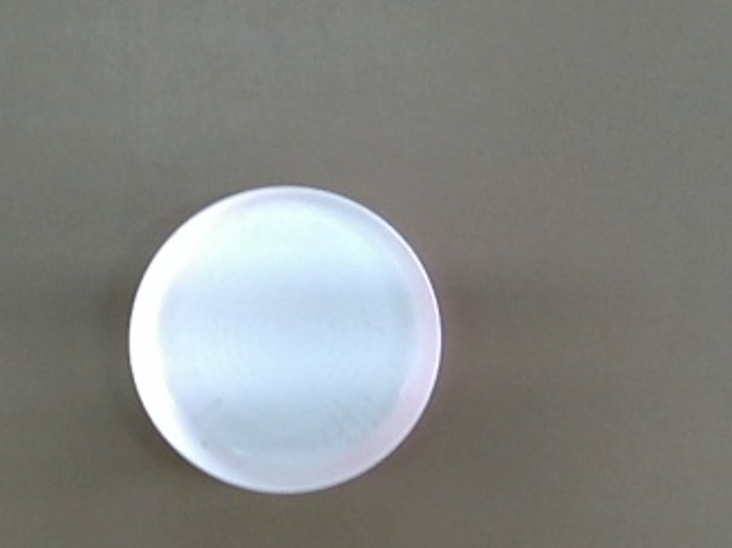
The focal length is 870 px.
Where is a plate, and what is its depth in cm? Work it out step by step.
Position in the image: (287, 336)
Edges: (130, 338), (439, 338)
Apparent span = 439 - 130 = 309 px
True span: about 18.6 cm
Depth = focal length * true span / apparent span = 870 * 18.6 / 309 = 52.4 cm
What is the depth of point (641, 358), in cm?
54.7
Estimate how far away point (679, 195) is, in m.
0.535
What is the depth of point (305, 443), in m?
0.540
